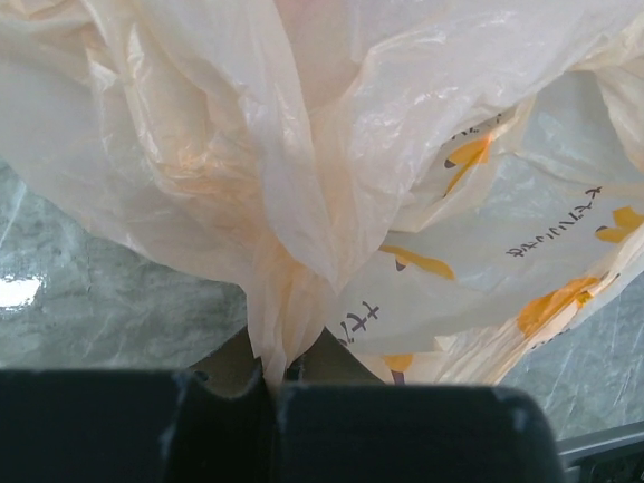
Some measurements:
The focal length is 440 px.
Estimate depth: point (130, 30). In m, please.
0.16

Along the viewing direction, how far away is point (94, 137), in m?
0.18

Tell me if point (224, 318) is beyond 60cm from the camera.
No

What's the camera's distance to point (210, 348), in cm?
24

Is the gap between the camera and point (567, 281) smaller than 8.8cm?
No

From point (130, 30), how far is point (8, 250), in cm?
11

